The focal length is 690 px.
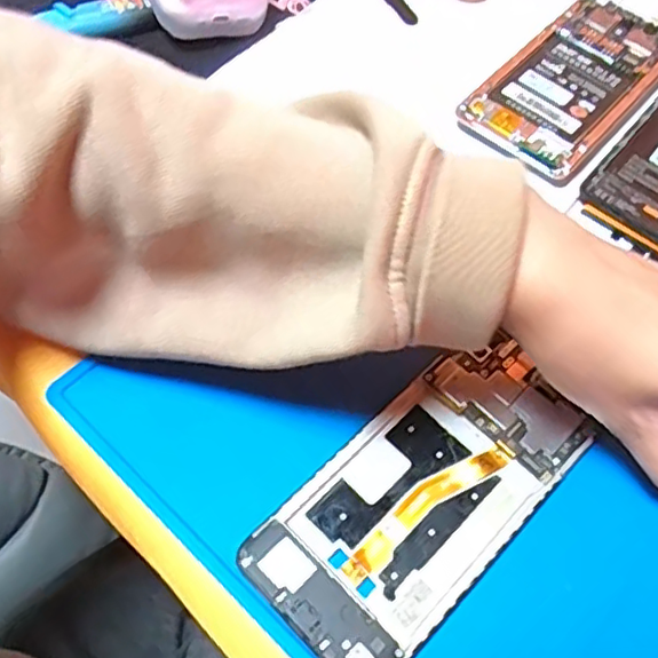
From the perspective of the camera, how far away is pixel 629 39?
0.396m

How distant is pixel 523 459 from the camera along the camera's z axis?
27.8 cm

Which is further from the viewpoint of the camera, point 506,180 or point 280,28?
point 280,28

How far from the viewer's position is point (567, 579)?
25.9cm

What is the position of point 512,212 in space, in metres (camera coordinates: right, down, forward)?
(0.058, -0.037, 0.218)

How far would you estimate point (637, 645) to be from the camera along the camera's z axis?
0.819ft

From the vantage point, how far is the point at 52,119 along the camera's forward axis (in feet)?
0.682

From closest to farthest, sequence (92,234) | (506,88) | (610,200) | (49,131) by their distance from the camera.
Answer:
(49,131)
(92,234)
(610,200)
(506,88)

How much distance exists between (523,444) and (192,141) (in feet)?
0.571

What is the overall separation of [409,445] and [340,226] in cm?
10.7

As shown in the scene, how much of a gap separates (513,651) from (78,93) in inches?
9.39

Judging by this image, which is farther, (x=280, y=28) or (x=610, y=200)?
(x=280, y=28)

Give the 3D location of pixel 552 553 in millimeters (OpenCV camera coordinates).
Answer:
(86, 86, 262)

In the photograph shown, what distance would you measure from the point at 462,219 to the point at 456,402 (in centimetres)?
9.8

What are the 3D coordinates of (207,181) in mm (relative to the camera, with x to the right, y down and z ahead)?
(-37, -45, 213)

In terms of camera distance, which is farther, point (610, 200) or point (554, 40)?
point (554, 40)

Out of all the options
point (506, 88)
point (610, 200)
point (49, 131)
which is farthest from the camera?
point (506, 88)

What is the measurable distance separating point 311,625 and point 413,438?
0.271 feet

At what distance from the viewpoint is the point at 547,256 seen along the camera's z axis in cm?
22.0

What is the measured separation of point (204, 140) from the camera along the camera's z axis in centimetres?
21.3

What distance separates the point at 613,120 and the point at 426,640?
284mm

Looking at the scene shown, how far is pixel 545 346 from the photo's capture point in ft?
0.747

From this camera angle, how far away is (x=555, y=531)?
0.266 meters
